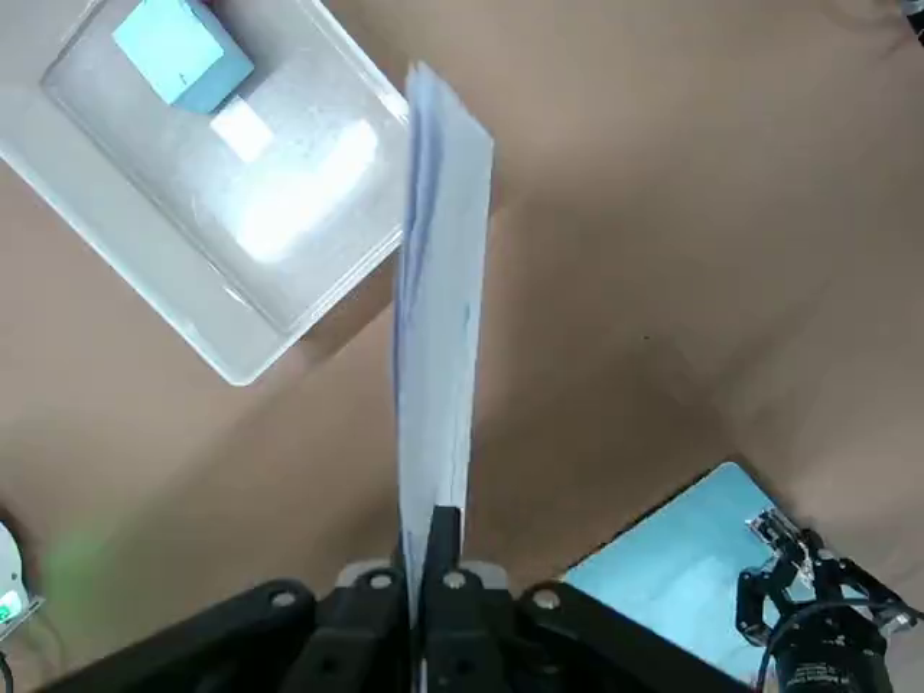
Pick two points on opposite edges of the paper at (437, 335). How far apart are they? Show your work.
Actual size ≈ 11.4 cm
Edge pixels: (425, 551), (451, 90)
Apparent size = √((451 − 425)² + (551 − 90)²) = 462 px
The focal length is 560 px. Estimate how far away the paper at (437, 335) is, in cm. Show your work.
Depth = focal length × actual size ÷ apparent size = 560 × 11.4 ÷ 462 = 13.8 cm
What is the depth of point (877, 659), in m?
0.39
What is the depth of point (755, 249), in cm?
47.9
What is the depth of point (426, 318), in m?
0.14
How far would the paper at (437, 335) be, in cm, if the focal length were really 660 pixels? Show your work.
Depth = focal length × actual size ÷ apparent size = 660 × 11.4 ÷ 462 = 16.3 cm
